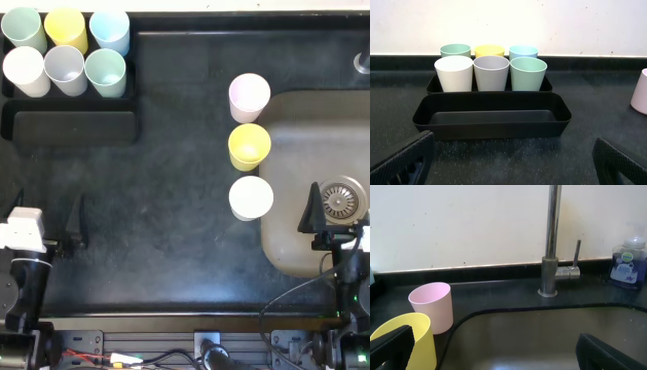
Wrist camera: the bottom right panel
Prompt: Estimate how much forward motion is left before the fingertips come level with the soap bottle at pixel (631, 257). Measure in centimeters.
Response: 30.7 centimeters

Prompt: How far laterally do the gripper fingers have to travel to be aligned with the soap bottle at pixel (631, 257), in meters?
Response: 0.315 meters to the right

